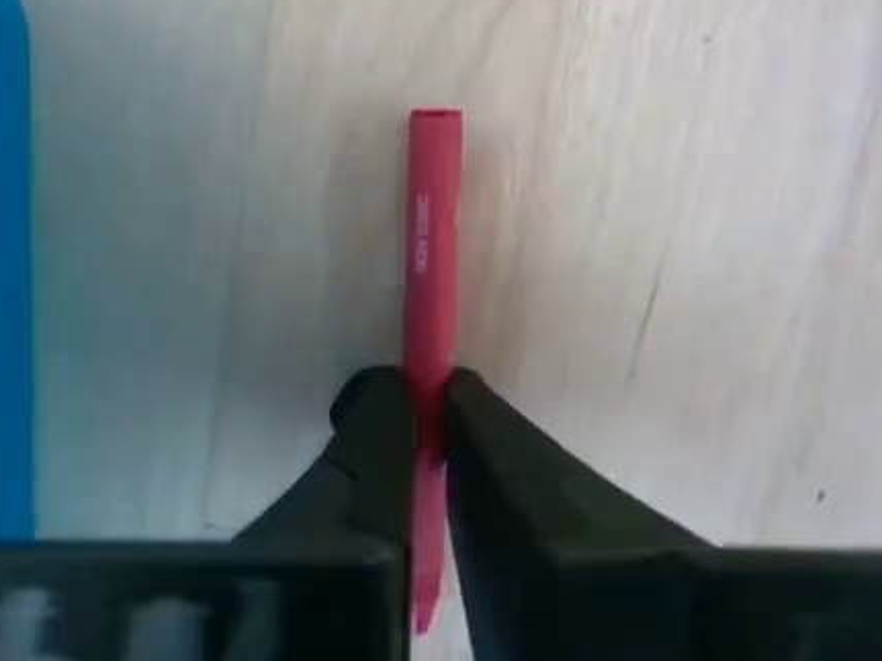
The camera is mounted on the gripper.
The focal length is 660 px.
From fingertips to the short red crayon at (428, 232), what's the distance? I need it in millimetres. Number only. 31
